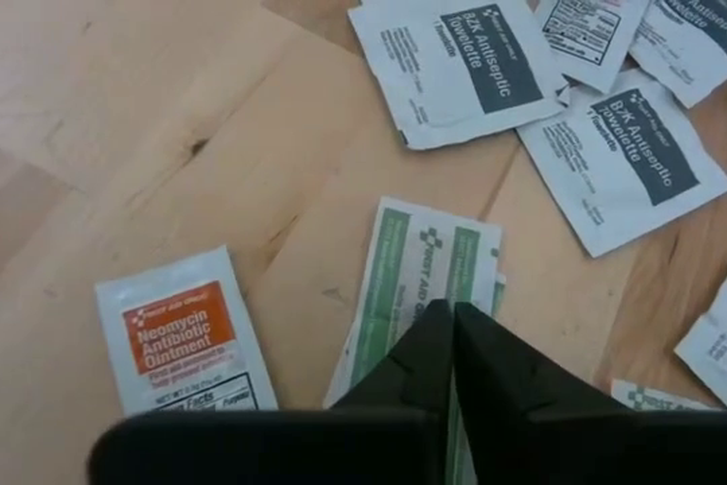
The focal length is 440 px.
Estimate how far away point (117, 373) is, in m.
0.10
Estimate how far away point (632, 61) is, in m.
0.14
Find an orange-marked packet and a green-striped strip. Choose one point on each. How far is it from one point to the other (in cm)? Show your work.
Orange-marked packet: pixel (186, 357), depth ≈ 10.3 cm
Green-striped strip: pixel (384, 298), depth ≈ 11.3 cm
Offset in the image plane ≈ 4.8 cm
Depth offset = 11.3 - 10.3 = 1.0 cm
Straight-line distance = √(offset in the image plane² + depth offset²) = √(4.8² + 1.0²) = 4.9 cm
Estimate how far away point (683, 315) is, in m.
0.12
